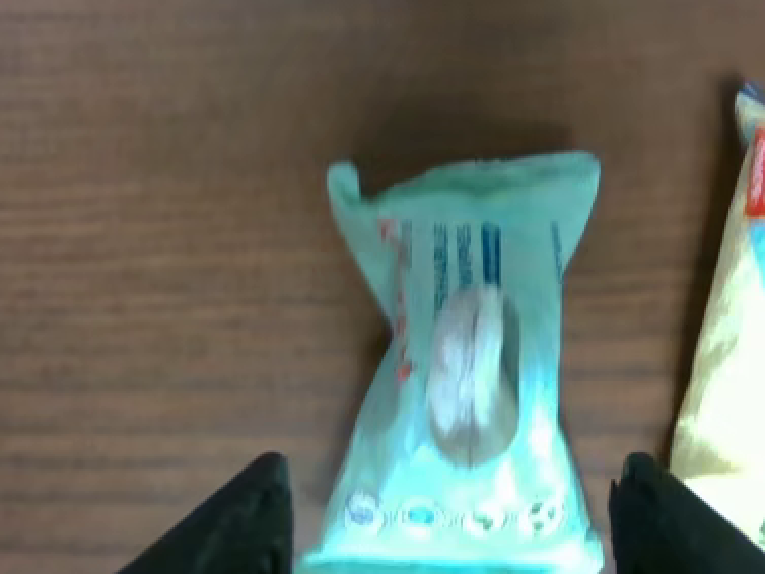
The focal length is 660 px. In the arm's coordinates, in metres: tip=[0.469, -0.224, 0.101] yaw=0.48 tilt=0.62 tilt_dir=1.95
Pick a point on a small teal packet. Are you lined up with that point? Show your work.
Small teal packet: pixel (463, 382)
Spot straight below the gripper: (424, 444)
Offset right in the picture ≈ 0.009 m
Offset up in the picture ≈ 0.015 m
Picture right, in the arm's axes = (cos(yaw), sin(yaw)) = (cos(0.48), sin(0.48)) = (0.887, 0.462)
Picture up, in the arm's axes = (-sin(yaw), cos(yaw)) = (-0.462, 0.887)
Move = offset right × picture right + offset up × picture up = 0.009 × (0.887, 0.462) + 0.015 × (-0.462, 0.887) = (0.001, 0.017) m
New position = tip + move = (0.469, -0.224) + (0.001, 0.017) = (0.470, -0.207) m
Distance to move = √(0.001² + 0.017²) = 0.017 m
Lined up (within 0.02 m)? 0.017 < 0.02, so yes
